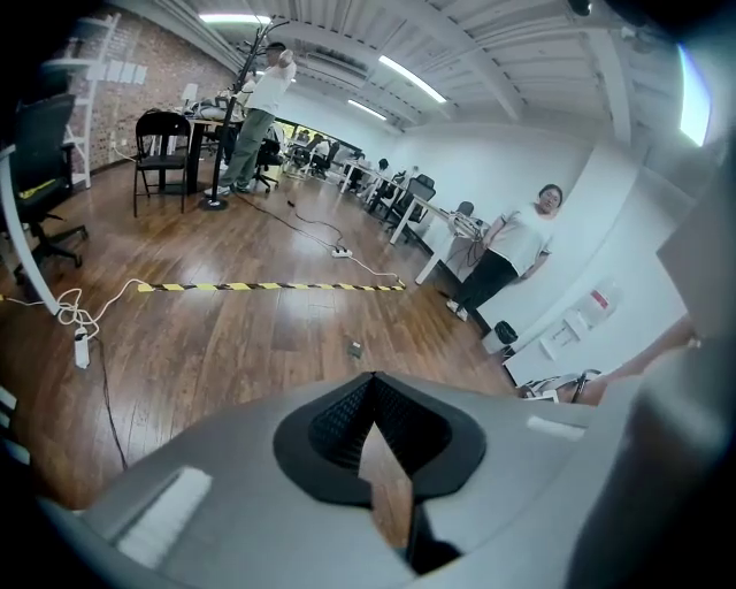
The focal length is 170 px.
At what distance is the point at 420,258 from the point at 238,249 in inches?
91.51

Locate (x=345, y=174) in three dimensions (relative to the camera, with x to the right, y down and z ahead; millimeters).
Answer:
(-669, -3266, 4397)

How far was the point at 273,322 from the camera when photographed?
77.7cm

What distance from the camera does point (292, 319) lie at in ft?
2.772

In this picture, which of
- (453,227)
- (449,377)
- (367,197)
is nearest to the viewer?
(449,377)

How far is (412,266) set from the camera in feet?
7.102

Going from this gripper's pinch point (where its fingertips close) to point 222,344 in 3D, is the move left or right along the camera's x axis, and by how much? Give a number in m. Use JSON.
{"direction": "left", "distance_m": 0.617}

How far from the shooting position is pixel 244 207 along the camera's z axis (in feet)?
4.681

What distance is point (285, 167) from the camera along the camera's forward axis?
3.397 meters

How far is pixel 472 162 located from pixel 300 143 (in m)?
4.165

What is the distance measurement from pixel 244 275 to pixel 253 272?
63 millimetres

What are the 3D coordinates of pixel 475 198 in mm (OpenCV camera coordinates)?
(1590, -1360, 2195)

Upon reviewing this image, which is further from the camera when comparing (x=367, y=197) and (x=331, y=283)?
(x=367, y=197)

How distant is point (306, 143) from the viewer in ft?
12.105

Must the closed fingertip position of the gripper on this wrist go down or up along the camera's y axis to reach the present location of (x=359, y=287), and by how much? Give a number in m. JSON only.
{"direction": "up", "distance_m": 0.070}

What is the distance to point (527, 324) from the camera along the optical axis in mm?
1396

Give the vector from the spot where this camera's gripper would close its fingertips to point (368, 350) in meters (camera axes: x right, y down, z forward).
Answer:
(-0.011, 0.282, 0.813)

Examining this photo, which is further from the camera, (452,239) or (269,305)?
(452,239)

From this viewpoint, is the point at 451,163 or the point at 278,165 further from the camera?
the point at 451,163

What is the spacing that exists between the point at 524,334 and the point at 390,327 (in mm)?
1493

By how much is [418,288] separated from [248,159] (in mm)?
2318

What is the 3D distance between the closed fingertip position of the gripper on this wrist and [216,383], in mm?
732

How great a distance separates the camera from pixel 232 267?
0.882m

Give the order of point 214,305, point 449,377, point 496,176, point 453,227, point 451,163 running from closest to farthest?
point 214,305, point 449,377, point 453,227, point 496,176, point 451,163

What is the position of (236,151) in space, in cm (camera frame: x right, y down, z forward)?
(-129.0, -134.2, 117.0)

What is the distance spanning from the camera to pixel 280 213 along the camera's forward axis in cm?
165.0

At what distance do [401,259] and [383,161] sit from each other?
3116 mm
